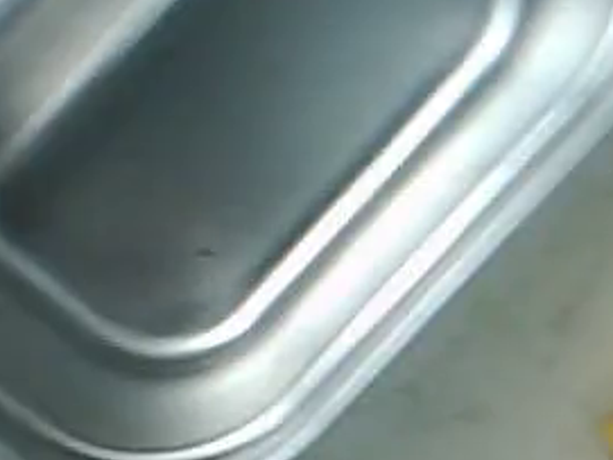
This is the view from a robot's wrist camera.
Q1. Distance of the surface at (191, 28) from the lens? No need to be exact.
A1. From where the picture was taken, the surface at (191, 28) is about 24 centimetres away.

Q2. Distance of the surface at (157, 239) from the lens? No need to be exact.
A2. From where the picture was taken, the surface at (157, 239) is about 25 centimetres away.

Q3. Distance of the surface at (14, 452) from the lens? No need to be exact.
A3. From where the picture was taken, the surface at (14, 452) is about 19 centimetres away.

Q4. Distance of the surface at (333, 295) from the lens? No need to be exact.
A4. From where the picture was taken, the surface at (333, 295) is about 25 centimetres away.

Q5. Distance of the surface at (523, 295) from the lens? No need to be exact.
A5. From where the picture was taken, the surface at (523, 295) is about 25 centimetres away.

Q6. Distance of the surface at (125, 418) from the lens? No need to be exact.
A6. From where the picture was taken, the surface at (125, 418) is about 23 centimetres away.

